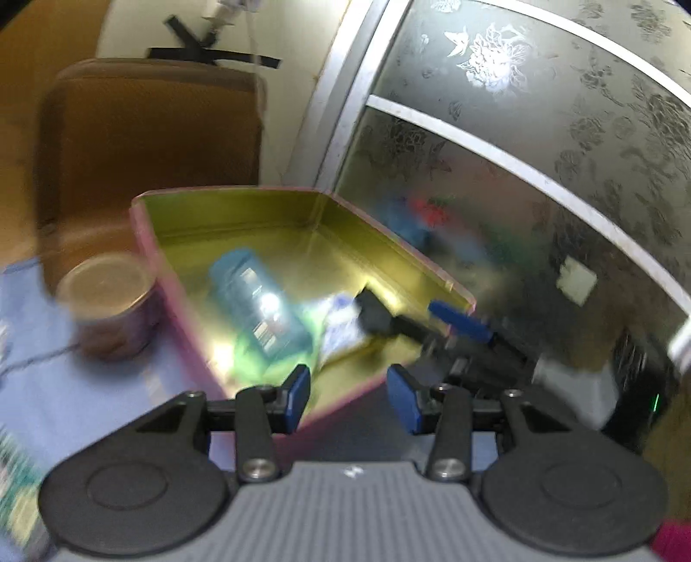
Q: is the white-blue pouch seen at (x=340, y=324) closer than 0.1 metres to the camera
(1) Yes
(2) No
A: (2) No
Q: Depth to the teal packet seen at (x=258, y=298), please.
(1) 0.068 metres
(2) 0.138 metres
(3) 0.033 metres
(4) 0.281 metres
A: (4) 0.281 metres
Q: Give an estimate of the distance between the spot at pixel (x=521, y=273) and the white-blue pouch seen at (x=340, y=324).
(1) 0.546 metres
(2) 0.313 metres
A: (2) 0.313 metres
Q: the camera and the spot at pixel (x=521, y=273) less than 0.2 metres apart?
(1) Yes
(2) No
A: (2) No
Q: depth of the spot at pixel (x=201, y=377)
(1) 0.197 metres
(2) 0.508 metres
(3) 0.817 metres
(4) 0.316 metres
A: (1) 0.197 metres
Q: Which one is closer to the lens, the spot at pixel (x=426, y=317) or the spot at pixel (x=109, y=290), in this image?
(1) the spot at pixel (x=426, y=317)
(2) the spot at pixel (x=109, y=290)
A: (2) the spot at pixel (x=109, y=290)
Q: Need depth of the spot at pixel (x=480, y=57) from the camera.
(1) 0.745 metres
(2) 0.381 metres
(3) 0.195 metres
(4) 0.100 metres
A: (2) 0.381 metres
